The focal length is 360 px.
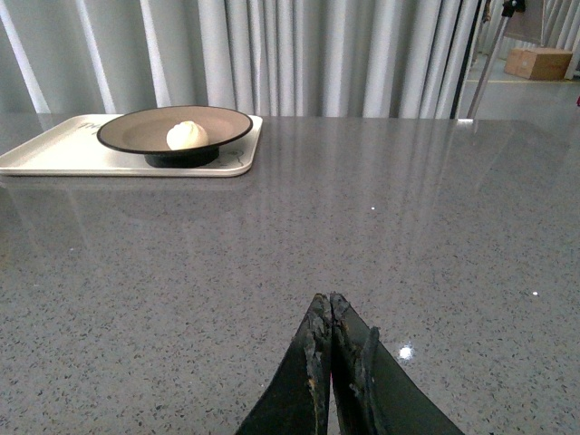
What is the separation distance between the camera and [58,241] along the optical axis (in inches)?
14.72

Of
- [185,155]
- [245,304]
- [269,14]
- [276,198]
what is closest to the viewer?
[245,304]

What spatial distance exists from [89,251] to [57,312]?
0.084m

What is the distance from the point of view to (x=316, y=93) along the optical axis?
767 millimetres

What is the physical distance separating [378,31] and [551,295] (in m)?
0.586

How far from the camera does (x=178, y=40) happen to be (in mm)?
702

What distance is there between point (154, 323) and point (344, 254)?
183mm

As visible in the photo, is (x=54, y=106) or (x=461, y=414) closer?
(x=461, y=414)

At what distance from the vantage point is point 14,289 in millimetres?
311

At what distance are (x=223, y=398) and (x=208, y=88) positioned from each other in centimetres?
65.2

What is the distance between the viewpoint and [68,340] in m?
0.263

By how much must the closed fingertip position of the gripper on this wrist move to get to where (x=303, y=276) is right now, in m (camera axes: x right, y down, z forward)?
(0.004, 0.027, 0.226)

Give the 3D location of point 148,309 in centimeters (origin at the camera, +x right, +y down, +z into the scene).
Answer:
(-11.4, 7.1, 29.0)

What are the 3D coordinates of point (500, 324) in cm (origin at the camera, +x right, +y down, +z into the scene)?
(16.3, 8.0, 27.7)

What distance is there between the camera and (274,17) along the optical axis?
66.7 centimetres

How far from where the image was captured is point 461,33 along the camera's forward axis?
68.1 cm

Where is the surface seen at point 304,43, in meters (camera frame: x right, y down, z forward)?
(0.028, -0.346, 0.695)

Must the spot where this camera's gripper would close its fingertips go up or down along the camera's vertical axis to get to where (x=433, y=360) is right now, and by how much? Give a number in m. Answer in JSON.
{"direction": "down", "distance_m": 0.074}

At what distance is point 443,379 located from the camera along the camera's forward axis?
0.778 ft

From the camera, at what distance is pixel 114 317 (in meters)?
0.282

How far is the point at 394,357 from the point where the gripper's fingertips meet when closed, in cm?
18.0

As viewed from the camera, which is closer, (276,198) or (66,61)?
(276,198)

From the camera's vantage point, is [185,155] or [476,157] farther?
[476,157]

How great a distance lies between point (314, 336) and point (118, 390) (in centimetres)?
20.8

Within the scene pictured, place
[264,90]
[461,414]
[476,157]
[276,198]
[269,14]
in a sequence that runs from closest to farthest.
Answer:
[461,414]
[276,198]
[476,157]
[269,14]
[264,90]

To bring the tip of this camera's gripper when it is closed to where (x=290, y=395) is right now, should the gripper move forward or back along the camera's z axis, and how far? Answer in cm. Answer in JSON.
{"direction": "back", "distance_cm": 3.7}

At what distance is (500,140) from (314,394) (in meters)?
0.719
